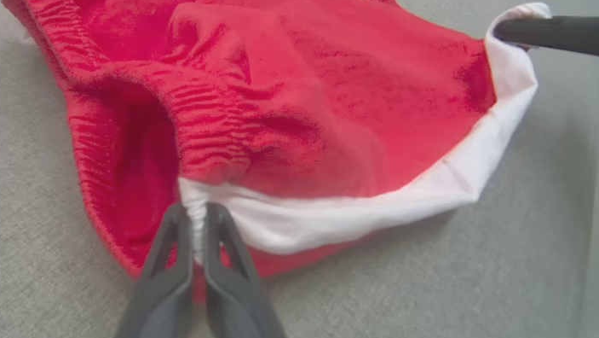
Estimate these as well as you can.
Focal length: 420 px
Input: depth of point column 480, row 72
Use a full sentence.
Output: From where the picture was taken, point column 480, row 72 is about 27.4 cm away.
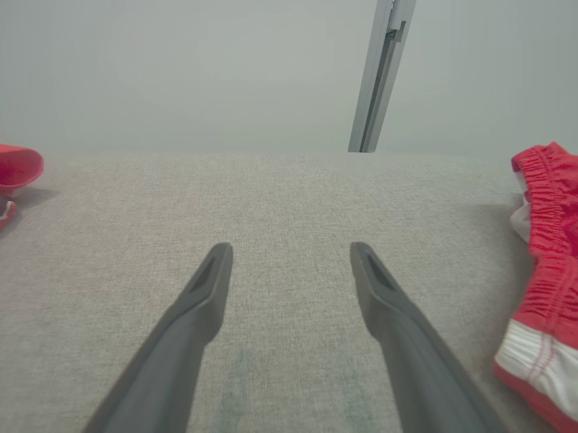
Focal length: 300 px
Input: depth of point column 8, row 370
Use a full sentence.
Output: From where the picture was taken, point column 8, row 370 is about 12.9 cm away.
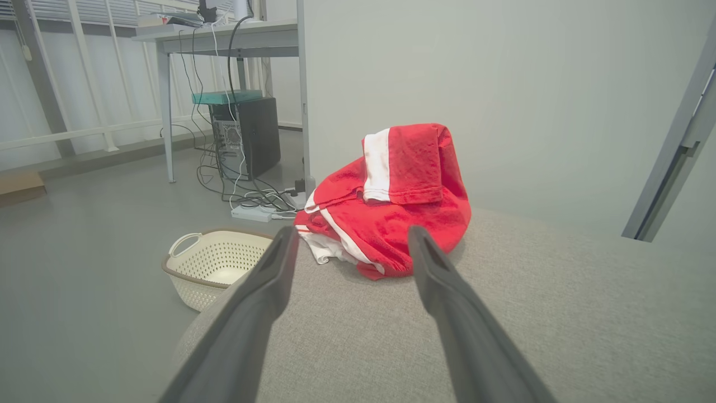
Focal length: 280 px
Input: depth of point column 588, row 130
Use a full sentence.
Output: From where the picture was taken, point column 588, row 130 is about 63.0 cm away.
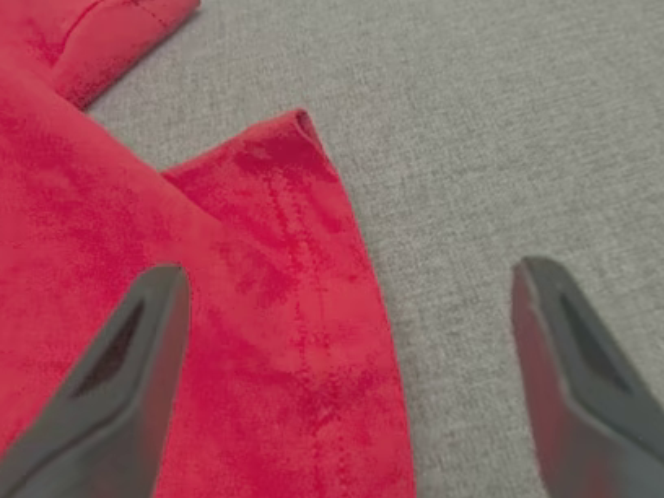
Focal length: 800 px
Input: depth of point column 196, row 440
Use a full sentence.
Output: From where the picture was taken, point column 196, row 440 is about 15.5 cm away.
